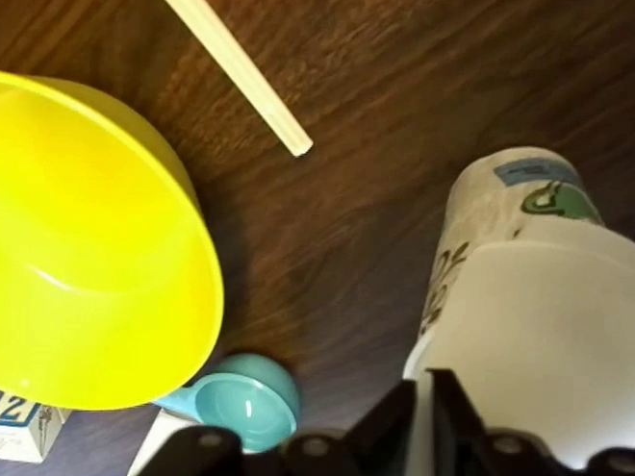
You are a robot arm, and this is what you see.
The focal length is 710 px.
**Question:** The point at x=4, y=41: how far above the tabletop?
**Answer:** 0.000 meters.

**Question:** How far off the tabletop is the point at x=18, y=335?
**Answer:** 0.039 meters.

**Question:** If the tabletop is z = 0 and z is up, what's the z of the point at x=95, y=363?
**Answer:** 0.044 meters.

